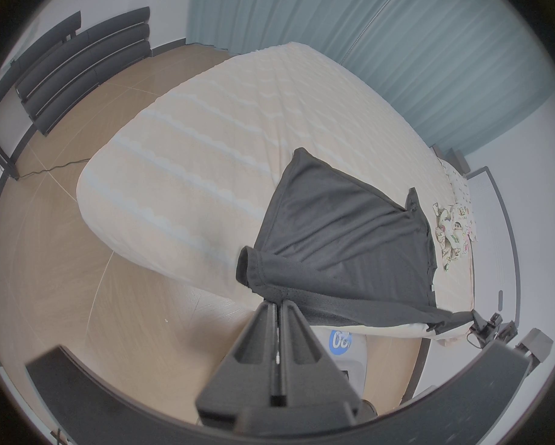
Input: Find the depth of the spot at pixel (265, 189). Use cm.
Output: I'd say 24.6 cm.
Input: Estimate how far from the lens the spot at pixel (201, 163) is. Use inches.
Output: It's about 8.6 in away.
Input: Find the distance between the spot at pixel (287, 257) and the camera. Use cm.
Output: It's roughly 22.1 cm from the lens.
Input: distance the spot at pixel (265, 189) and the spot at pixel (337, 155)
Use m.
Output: Roughly 0.218 m in a straight line.
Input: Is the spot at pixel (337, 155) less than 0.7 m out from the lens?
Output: yep
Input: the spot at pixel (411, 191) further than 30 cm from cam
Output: yep
